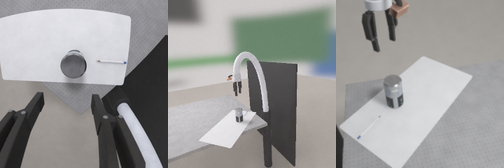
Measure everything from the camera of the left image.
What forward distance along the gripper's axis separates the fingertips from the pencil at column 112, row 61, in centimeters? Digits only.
24.9
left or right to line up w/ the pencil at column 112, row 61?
right
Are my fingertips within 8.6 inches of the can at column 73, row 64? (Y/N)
Y.
